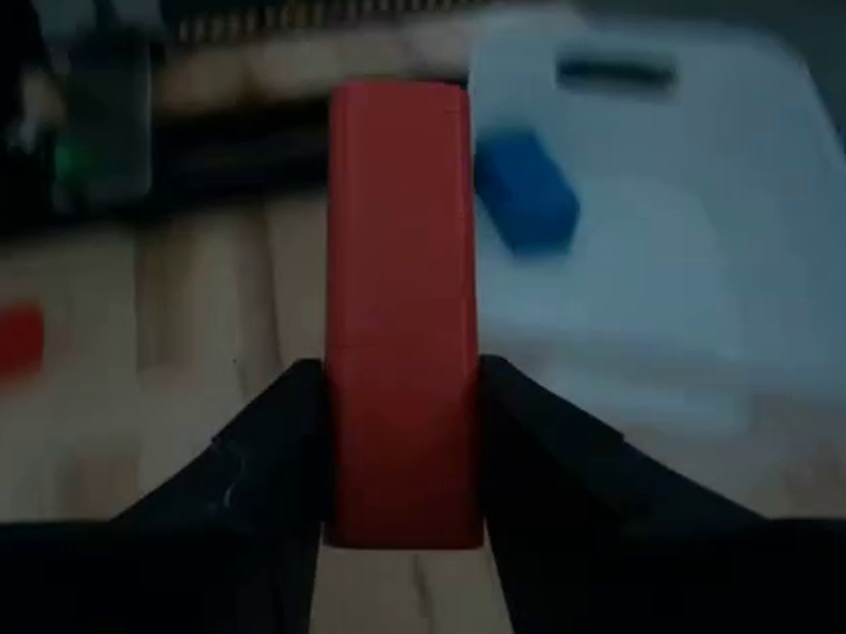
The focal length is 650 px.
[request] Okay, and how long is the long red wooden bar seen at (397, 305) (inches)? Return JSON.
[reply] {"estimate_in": 2.8}
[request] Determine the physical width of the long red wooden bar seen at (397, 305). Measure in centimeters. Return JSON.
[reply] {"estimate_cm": 2.2}
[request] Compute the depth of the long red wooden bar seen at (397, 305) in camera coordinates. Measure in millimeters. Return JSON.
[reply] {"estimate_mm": 96}
